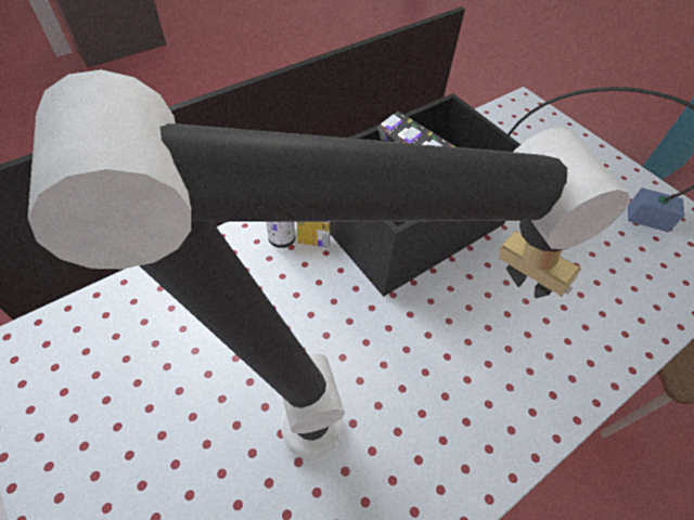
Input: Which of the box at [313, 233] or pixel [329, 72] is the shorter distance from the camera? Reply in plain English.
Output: It looks like the box at [313, 233] is nearer.
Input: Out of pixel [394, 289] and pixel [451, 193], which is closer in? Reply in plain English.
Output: Pixel [451, 193] is closer.
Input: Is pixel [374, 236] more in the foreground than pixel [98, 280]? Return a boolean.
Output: True
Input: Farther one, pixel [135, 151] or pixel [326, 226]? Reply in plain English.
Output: The more distant is pixel [326, 226].
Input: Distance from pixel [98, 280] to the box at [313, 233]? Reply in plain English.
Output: Roughly 0.805 m in a straight line.
